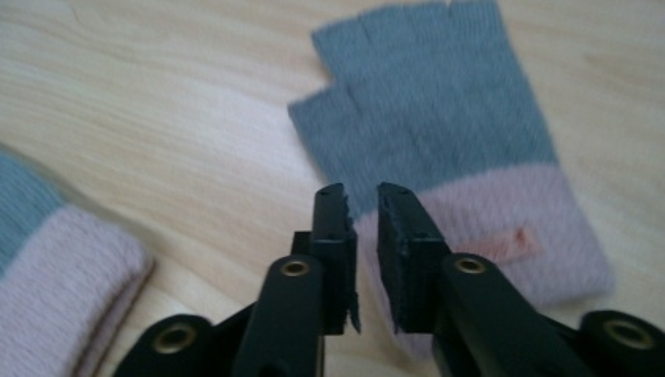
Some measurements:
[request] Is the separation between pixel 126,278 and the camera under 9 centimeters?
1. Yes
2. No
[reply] 2. No
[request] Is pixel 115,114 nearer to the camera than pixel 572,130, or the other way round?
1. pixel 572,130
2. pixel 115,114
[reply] 1. pixel 572,130
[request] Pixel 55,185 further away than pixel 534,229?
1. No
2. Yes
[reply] 2. Yes
